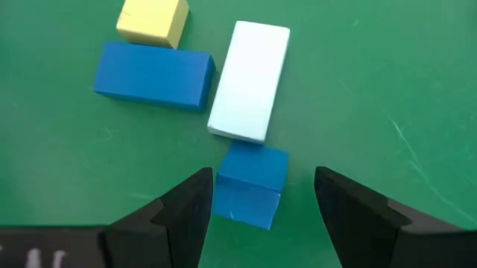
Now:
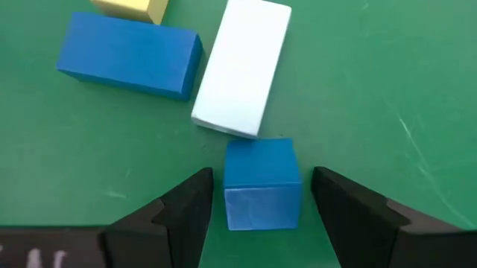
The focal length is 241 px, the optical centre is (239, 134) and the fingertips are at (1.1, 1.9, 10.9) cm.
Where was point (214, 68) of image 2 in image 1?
[226, 85]
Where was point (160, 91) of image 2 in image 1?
[180, 105]
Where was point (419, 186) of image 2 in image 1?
[412, 180]
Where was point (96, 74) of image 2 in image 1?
[125, 93]
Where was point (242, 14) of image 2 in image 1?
[248, 38]
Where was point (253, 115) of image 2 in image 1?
[259, 124]
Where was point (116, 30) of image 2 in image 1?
[142, 55]
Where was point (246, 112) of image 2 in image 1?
[254, 121]
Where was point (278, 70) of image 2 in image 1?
[280, 83]
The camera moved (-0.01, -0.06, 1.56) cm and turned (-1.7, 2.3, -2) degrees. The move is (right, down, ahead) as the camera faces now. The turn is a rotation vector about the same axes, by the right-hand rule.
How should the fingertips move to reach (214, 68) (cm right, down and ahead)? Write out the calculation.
Match in image 1: (226, 85)
Lens distortion: small
Without the rotation = (226, 85) rotated by (1.7, -2.3, 2) degrees = (218, 77)
Disparity in y = 77 - 68 = 9 px, too small to triangulate
Estimated depth ≈ 9.9 cm
Right of the camera = (x - centre x) * depth / focal length = (214 - 239) * 9.9 / 241 = -1.0 cm
Down from the camera = (y - centre y) * depth / focal length = (68 - 134) * 9.9 / 241 = -2.7 cm
Offset = (right, down, depth) - fingertips = (-1.0, -2.7, 9.9) - (1.1, 1.9, 10.9) = (-2.1, -4.6, -1.0) cm
Between the fingers? no
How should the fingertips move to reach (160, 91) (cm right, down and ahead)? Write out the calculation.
Match in image 1: (180, 105)
Lens distortion: small, but the parallax is too slight for a reliable depth
Estimated depth ≈ 10.4 cm
Right of the camera = (x - centre x) * depth / focal length = (160 - 239) * 10.4 / 241 = -3.4 cm
Down from the camera = (y - centre y) * depth / focal length = (91 - 134) * 10.4 / 241 = -1.9 cm
Offset = (right, down, depth) - fingertips = (-3.4, -1.9, 10.4) - (1.1, 1.9, 10.9) = (-4.5, -3.8, -0.5) cm
Between the fingers? no
